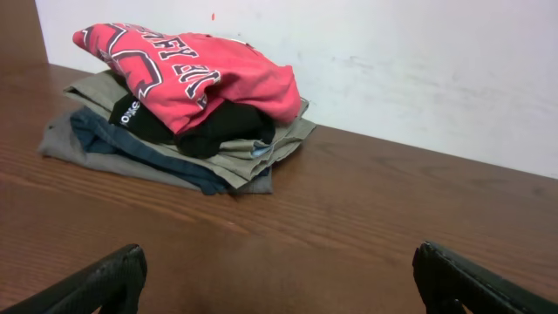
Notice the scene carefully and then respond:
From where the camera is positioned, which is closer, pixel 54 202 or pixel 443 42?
pixel 54 202

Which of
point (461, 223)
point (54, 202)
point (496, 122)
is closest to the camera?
point (54, 202)

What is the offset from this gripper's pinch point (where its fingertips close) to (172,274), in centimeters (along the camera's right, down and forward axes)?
(-10.0, 7.5, 16.7)

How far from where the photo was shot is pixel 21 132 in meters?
0.395

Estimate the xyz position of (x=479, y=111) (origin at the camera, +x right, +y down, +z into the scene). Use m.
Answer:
(0.405, -0.094, 0.570)

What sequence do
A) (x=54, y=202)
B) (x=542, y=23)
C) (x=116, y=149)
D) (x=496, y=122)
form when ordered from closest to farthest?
(x=54, y=202), (x=116, y=149), (x=542, y=23), (x=496, y=122)

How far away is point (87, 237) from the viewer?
10.90 inches

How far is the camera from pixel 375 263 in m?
0.321

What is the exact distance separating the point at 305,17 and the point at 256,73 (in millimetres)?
242

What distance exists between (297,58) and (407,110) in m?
0.251

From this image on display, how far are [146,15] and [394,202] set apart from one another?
0.566 meters

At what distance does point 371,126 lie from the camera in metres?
0.611

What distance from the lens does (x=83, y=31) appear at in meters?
0.341

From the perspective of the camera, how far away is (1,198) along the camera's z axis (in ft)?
0.969

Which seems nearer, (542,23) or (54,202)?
(54,202)

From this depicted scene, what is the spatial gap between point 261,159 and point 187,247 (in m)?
0.136

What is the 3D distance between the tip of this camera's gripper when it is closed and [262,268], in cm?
20.8

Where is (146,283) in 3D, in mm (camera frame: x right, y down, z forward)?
(-119, 112, 250)

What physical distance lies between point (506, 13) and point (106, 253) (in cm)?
68.6

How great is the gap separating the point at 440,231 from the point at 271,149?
262mm

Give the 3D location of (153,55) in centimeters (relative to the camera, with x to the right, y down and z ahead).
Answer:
(-14.7, -11.7, 32.3)

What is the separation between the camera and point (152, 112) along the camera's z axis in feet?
1.057

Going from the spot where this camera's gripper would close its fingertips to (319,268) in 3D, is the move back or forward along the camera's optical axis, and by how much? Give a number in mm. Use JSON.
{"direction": "forward", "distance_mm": 206}

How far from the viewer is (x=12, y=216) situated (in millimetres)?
279

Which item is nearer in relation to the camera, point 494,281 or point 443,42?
point 494,281

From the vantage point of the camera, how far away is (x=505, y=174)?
59.3 cm

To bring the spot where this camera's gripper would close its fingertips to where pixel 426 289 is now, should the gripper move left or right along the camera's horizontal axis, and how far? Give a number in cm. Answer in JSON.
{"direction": "right", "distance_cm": 4.6}
